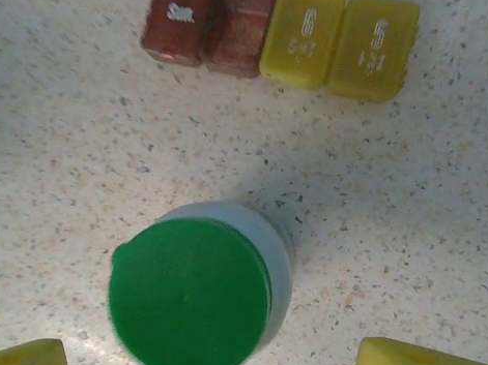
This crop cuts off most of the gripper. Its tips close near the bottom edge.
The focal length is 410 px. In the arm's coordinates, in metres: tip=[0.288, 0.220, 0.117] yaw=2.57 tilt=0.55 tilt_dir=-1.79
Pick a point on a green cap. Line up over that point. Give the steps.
Green cap: at (190, 300)
Where the gripper would land: (211, 358)
Gap right in the image ≈ -0.004 m
Gap up in the image ≈ 0.014 m
Image right, in the arm's axes = (cos(yaw), sin(yaw)) = (cos(2.57), sin(2.57)) = (-0.841, 0.541)
Image up, in the arm's axes = (-sin(yaw), cos(yaw)) = (-0.541, -0.841)
Move = gap right × image right + gap up × image up = -0.004 × (-0.841, 0.541) + 0.014 × (-0.541, -0.841) = (-0.004, -0.014) m
Goal = tip + move = (0.288, 0.220) + (-0.004, -0.014) = (0.284, 0.206) m
Length of the move = √((-0.004)² + (-0.014)²) = 0.015 m
Lined up to begin with (within 0.02 m)? 0.015 < 0.02, so yes
